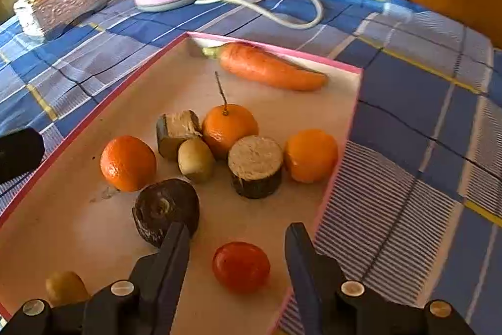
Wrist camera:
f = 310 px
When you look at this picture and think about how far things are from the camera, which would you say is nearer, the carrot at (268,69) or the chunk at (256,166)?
chunk
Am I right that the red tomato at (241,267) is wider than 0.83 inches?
yep
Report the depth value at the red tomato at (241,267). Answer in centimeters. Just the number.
15.2
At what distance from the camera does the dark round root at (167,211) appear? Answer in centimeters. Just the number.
17.3
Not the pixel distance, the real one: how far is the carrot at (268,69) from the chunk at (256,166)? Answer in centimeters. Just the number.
11.7
